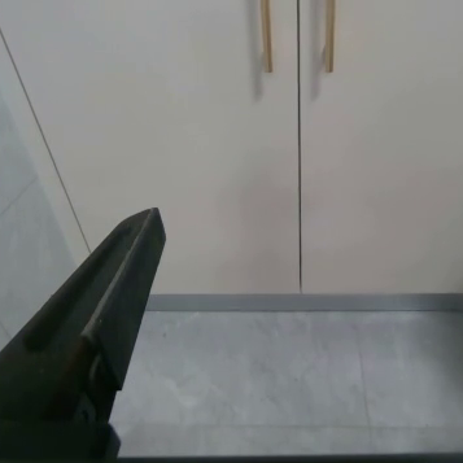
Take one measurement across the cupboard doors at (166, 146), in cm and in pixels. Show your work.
True span ≈ 40.1 cm
Edges: (48, 146), (297, 146)
Span in the image = 297 − 48 = 249 px
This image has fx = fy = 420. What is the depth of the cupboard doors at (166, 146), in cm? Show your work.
Distance = focal length × true span ÷ span in the image = 420 × 40.1 ÷ 249 = 67.6 cm
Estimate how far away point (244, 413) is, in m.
0.81
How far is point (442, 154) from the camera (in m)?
0.68
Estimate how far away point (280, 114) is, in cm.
64.0
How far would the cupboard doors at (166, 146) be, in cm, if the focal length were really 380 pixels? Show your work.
Distance = focal length × true span ÷ span in the image = 380 × 40.1 ÷ 249 = 61.2 cm
